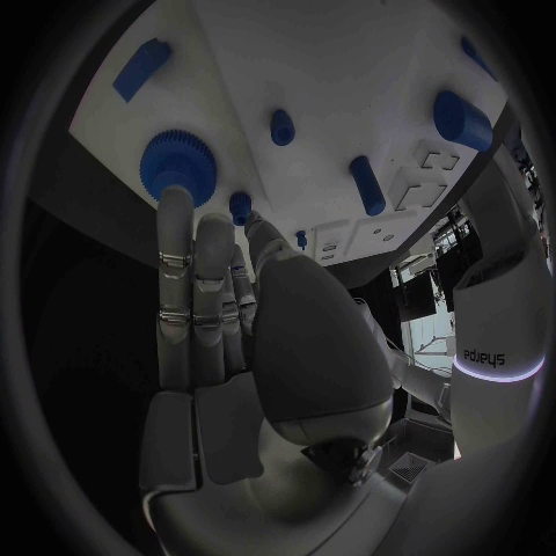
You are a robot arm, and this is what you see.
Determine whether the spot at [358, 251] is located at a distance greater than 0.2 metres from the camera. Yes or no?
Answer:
yes
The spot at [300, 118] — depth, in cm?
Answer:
About 7.3 centimetres from the camera.
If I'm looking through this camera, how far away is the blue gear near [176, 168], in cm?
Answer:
8.2 centimetres from the camera.
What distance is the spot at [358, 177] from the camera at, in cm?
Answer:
9.9 centimetres.
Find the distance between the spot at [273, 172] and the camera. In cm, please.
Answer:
I'd estimate 10.8 centimetres.
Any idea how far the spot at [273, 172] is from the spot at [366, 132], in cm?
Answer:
Best guess: 7.3 centimetres.
